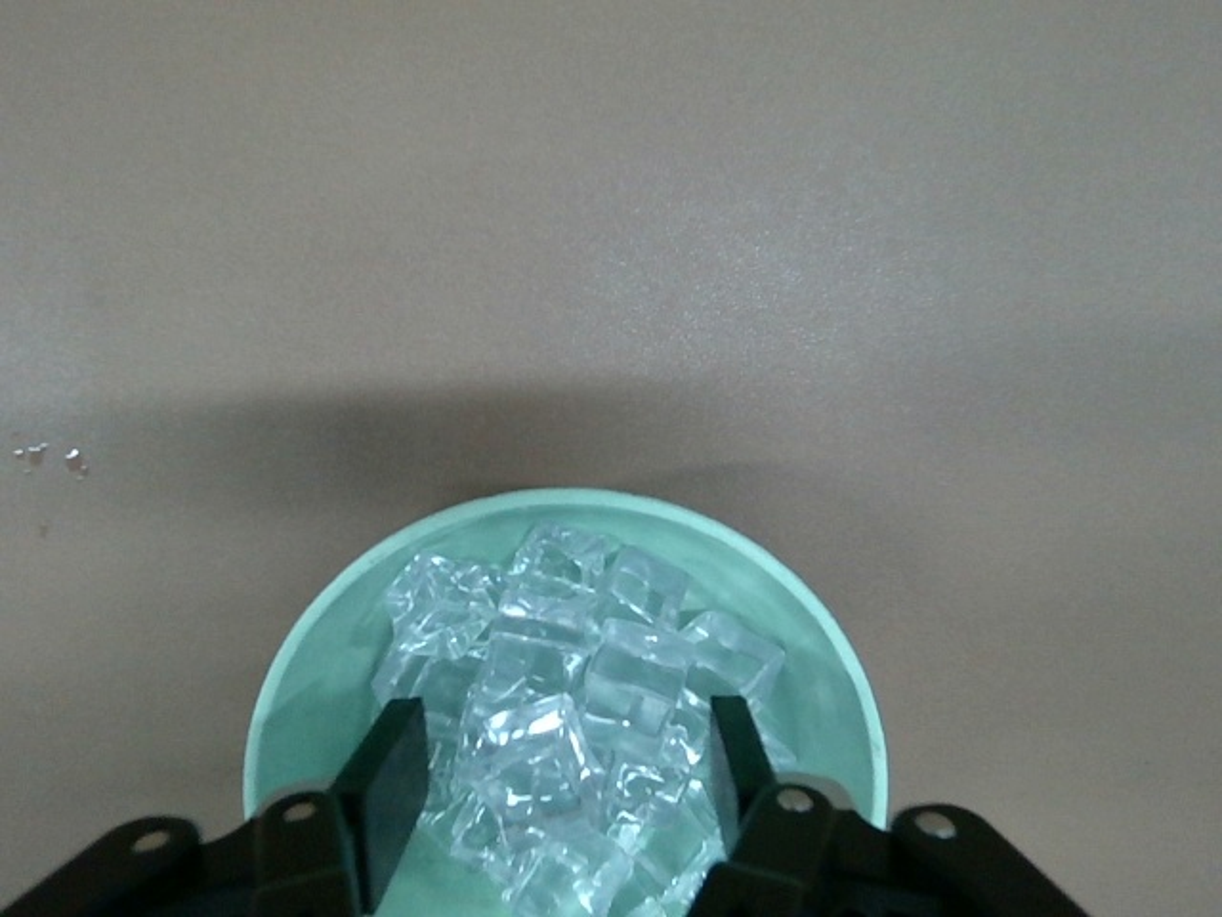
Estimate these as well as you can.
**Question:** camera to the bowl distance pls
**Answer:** about 16.9 cm

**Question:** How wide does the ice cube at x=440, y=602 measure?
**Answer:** about 2.6 cm

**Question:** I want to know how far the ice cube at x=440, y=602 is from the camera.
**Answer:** about 17.6 cm

